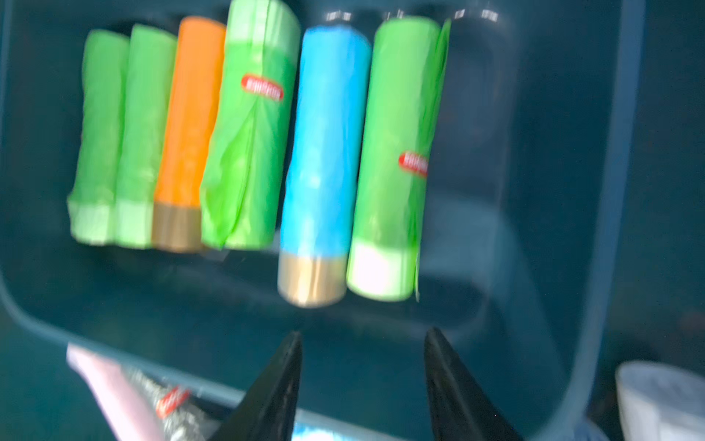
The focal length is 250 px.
the blue roll @ 324,153 width: 4.0 centimeters.
distant one of the green roll @ 393,161, the storage box: The green roll.
line length the blue roll @ 324,153 to the green roll @ 393,161: 3.8 centimeters.
